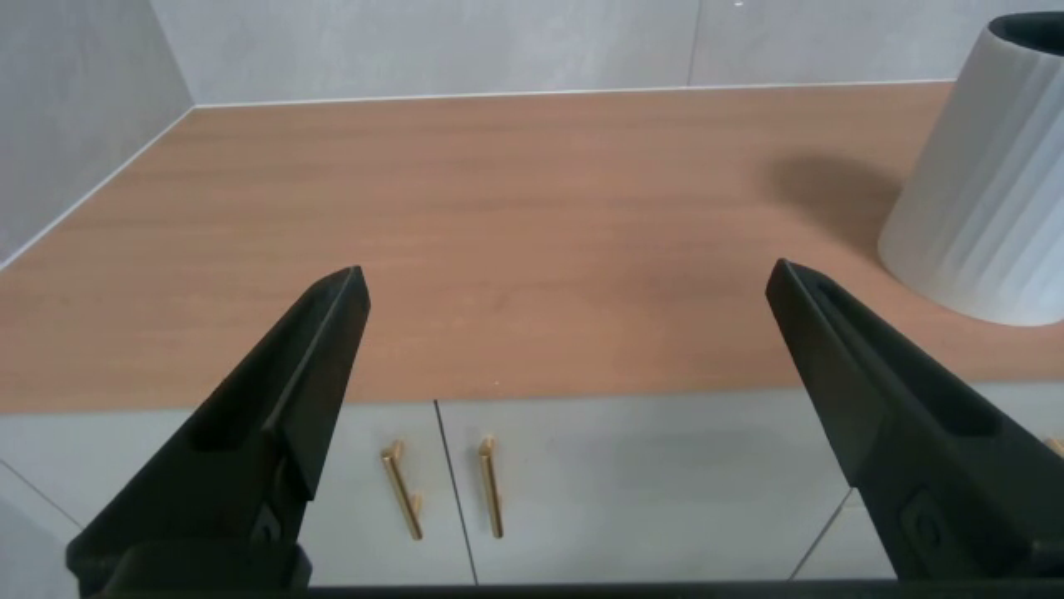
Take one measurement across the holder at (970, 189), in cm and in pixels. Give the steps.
True span ≈ 20.6 cm
Endpoints: (970, 50), (970, 316)
Apparent span = 316 - 50 = 266 px
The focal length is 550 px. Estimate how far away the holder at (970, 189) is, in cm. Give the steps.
Depth = focal length · true span / apparent span = 550 · 20.6 / 266 = 42.6 cm
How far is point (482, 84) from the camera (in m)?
0.852
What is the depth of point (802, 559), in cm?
67.2
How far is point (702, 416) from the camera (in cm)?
42.6
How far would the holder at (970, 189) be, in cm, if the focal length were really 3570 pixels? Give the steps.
Depth = focal length · true span / apparent span = 3570 · 20.6 / 266 = 276.5 cm
